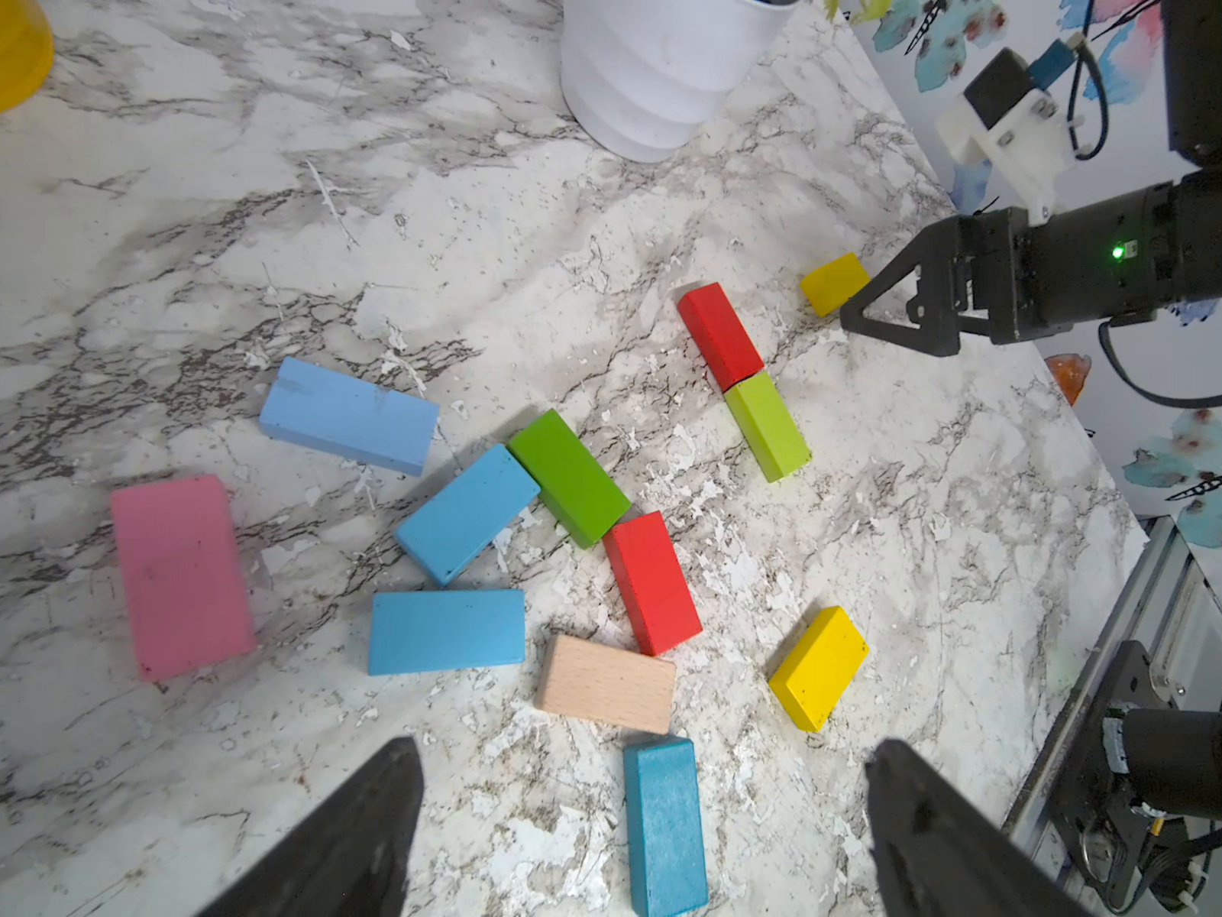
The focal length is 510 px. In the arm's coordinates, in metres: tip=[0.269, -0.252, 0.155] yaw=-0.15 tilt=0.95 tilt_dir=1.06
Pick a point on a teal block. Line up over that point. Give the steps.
Teal block: pixel (663, 826)
Spot straight below the gripper: (488, 726)
Offset right in the image ~ 0.074 m
Offset up in the image ~ -0.037 m
Image right, in the arm's axes = (cos(yaw), sin(yaw)) = (cos(-0.15), sin(-0.15)) = (0.989, -0.149)
Image up, in the arm's axes = (-sin(yaw), cos(yaw)) = (0.149, 0.989)
Move = offset right * image right + offset up * image up = 0.074 * (0.989, -0.149) + (-0.037) * (0.149, 0.989) = (0.068, -0.048) m
Target = tip + move = (0.269, -0.252) + (0.068, -0.048) = (0.337, -0.300) m
Length of the move = sqrt(0.068**2 + (-0.048)**2) = 0.083 m
Lined up to begin with (within 0.02 m)? 0.083 >= 0.02, so no
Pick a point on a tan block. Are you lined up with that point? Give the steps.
Tan block: pixel (606, 683)
Spot straight below the gripper: (488, 726)
Offset right in the image ~ 0.045 m
Offset up in the image ~ 0.016 m
Image right, in the arm's axes = (cos(yaw), sin(yaw)) = (cos(-0.15), sin(-0.15)) = (0.989, -0.149)
Image up, in the arm's axes = (-sin(yaw), cos(yaw)) = (0.149, 0.989)
Move = offset right * image right + offset up * image up = 0.045 * (0.989, -0.149) + 0.016 * (0.149, 0.989) = (0.047, 0.009) m
Target = tip + move = (0.269, -0.252) + (0.047, 0.009) = (0.316, -0.243) m
Length of the move = sqrt(0.047**2 + 0.009**2) = 0.048 m
Lined up (within 0.02 m)? 0.048 >= 0.02, so no
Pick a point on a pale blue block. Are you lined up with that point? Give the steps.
Pale blue block: pixel (350, 414)
Spot straight below the gripper: (488, 726)
Offset right in the image ~ -0.072 m
Offset up in the image ~ 0.109 m
Image right, in the arm's axes = (cos(yaw), sin(yaw)) = (cos(-0.15), sin(-0.15)) = (0.989, -0.149)
Image up, in the arm's axes = (-sin(yaw), cos(yaw)) = (0.149, 0.989)
Move = offset right * image right + offset up * image up = -0.072 * (0.989, -0.149) + 0.109 * (0.149, 0.989) = (-0.055, 0.119) m
Target = tip + move = (0.269, -0.252) + (-0.055, 0.119) = (0.214, -0.133) m
Length of the move = sqrt((-0.055)**2 + 0.119**2) = 0.131 m
Lined up (within 0.02 m)? 0.131 >= 0.02, so no
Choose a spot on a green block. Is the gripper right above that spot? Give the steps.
Green block: pixel (567, 475)
Spot straight below the gripper: (488, 726)
Offset right in the image ~ 0.022 m
Offset up in the image ~ 0.101 m
Image right, in the arm's axes = (cos(yaw), sin(yaw)) = (cos(-0.15), sin(-0.15)) = (0.989, -0.149)
Image up, in the arm's axes = (-sin(yaw), cos(yaw)) = (0.149, 0.989)
Move = offset right * image right + offset up * image up = 0.022 * (0.989, -0.149) + 0.101 * (0.149, 0.989) = (0.037, 0.097) m
Target = tip + move = (0.269, -0.252) + (0.037, 0.097) = (0.306, -0.155) m
Length of the move = sqrt(0.037**2 + 0.097**2) = 0.104 m
Lined up (within 0.02 m)? 0.104 >= 0.02, so no
